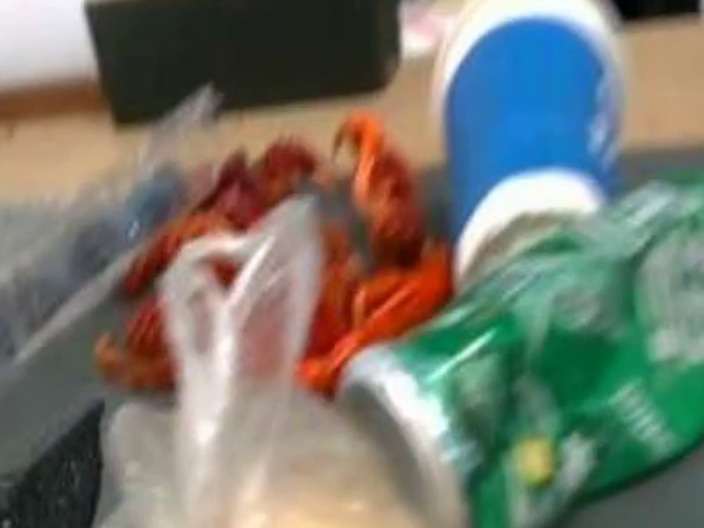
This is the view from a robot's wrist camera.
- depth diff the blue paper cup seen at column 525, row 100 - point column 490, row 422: 5.2 inches
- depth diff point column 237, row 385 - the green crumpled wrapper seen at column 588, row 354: -3.2 inches
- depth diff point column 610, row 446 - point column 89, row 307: -6.2 inches
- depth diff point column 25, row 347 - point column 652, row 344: 4.9 inches
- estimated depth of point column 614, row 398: 9.7 inches
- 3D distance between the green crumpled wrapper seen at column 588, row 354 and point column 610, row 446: 0.9 inches
